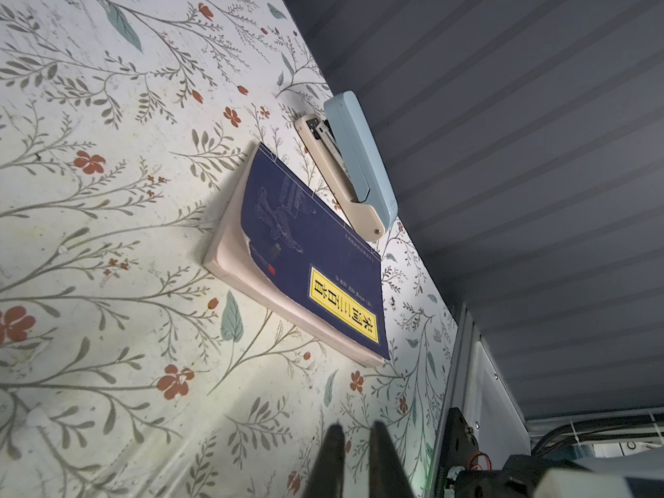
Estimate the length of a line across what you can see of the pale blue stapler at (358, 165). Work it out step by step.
Actual span: about 6.5 cm
Edges: (326, 183), (379, 155)
Apparent span = sqrt((379 - 326)^2 + (183 - 155)^2) = 60 px
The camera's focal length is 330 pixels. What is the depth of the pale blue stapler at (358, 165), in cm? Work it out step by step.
Depth = focal length * actual span / apparent span = 330 * 6.5 / 60 = 35.8 cm
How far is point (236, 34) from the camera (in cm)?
33.2
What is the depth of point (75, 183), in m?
0.18
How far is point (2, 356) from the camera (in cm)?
13.7
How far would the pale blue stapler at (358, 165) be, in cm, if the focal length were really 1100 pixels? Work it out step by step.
Depth = focal length * actual span / apparent span = 1100 * 6.5 / 60 = 119.2 cm
